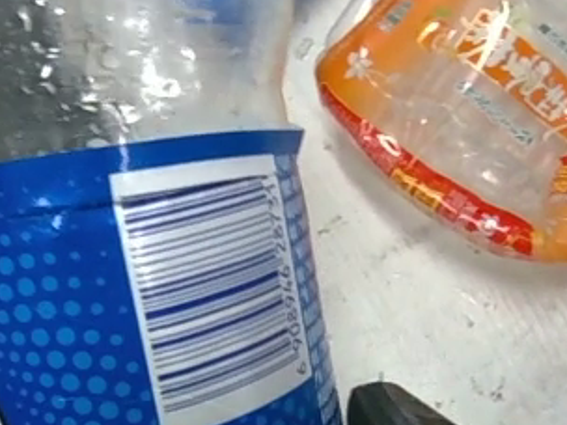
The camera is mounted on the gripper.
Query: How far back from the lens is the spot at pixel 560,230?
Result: Looking through the camera, the spot at pixel 560,230 is about 315 millimeters away.
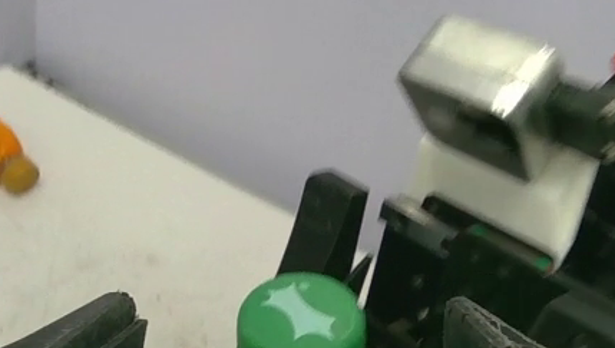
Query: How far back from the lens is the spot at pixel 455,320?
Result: Looking through the camera, the spot at pixel 455,320 is about 132 millimeters away.
